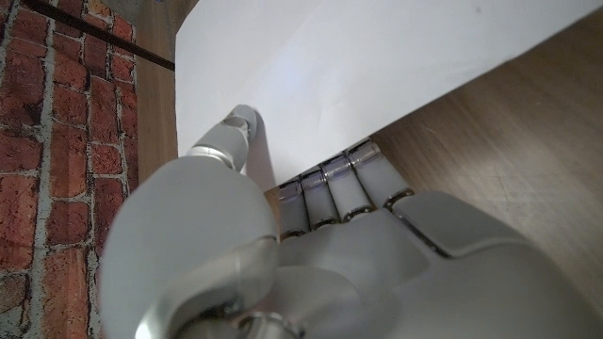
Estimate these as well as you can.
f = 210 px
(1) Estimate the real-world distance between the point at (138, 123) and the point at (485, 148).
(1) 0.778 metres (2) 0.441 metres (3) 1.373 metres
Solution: (1)
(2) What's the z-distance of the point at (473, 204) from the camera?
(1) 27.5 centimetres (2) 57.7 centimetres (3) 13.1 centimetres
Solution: (3)
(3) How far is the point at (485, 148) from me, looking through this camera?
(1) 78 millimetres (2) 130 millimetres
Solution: (2)
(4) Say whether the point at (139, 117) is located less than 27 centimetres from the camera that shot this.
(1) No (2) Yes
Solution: (1)
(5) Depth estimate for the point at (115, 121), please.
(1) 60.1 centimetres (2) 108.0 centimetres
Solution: (1)
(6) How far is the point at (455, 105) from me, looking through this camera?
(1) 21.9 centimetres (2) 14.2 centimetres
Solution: (2)
